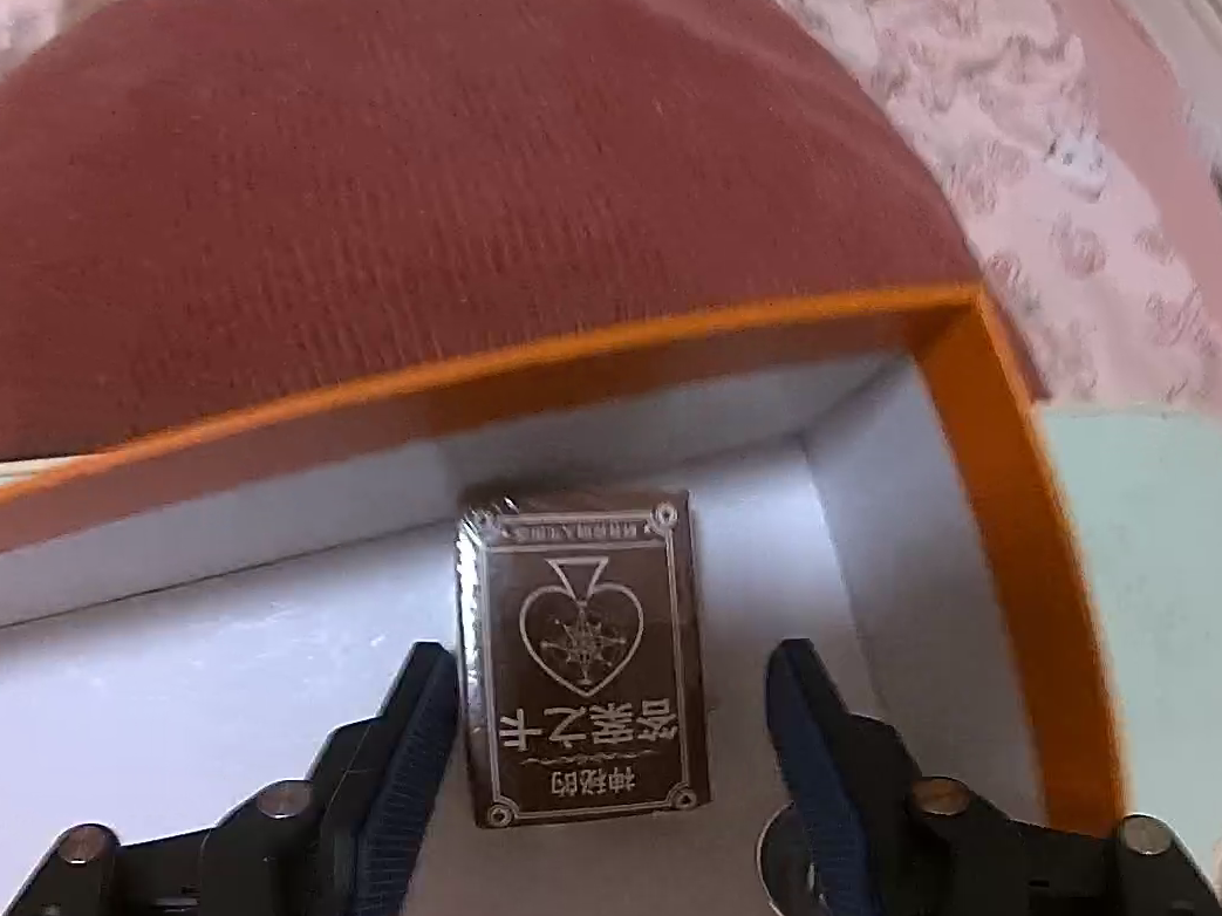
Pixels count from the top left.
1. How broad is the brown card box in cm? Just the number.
4.0
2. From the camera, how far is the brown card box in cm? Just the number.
11.9
